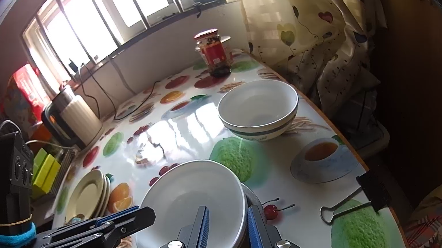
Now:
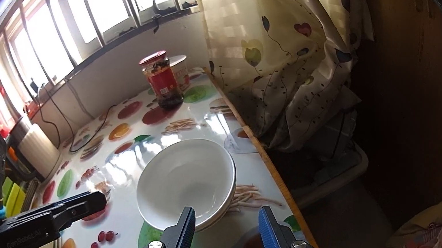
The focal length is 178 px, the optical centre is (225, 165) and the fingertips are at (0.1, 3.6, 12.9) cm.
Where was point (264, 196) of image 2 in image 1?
[314, 123]
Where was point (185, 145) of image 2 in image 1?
[251, 84]
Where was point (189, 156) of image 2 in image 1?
[256, 90]
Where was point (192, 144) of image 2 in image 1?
[259, 83]
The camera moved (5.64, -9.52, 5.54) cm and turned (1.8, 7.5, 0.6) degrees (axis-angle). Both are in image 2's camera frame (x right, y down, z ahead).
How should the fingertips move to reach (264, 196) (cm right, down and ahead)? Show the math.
Same point in image 1: (314, 123)
Lens distortion: too large to triangulate
Depth by eye ≈ 20.5 cm
Right of the camera ≈ 4.7 cm
Down from the camera ≈ 3.8 cm
Offset = (right, down, depth) − fingertips = (4.7, 3.8, 20.5) − (0.1, 3.6, 12.9) = (4.6, 0.2, 7.6) cm
Is that point where the fingertips would close? no
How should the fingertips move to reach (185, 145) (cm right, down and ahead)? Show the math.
Same point in image 1: (251, 84)
Lens distortion: too large to triangulate
Depth by eye ≈ 20.6 cm
Right of the camera ≈ -4.8 cm
Down from the camera ≈ -2.4 cm
Offset = (right, down, depth) − fingertips = (-4.8, -2.4, 20.6) − (0.1, 3.6, 12.9) = (-4.9, -6.0, 7.7) cm
Is that point where the fingertips would close? no
